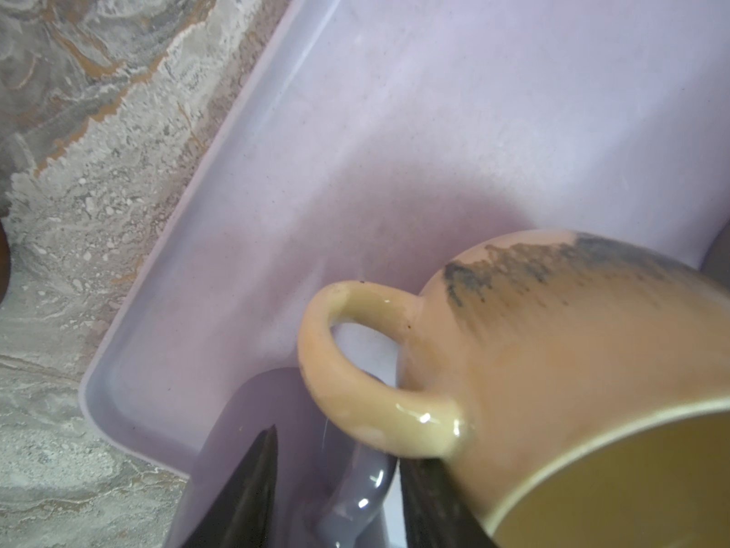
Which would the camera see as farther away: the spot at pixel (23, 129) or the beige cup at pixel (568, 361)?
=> The spot at pixel (23, 129).
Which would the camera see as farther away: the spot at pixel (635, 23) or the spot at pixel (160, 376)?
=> The spot at pixel (160, 376).
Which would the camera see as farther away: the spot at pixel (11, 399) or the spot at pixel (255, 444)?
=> The spot at pixel (11, 399).
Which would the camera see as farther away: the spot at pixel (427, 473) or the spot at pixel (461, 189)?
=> The spot at pixel (461, 189).
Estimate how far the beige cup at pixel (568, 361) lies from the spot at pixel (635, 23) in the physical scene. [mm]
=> 117 millimetres.
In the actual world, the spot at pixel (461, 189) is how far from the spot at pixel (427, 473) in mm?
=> 97 millimetres.
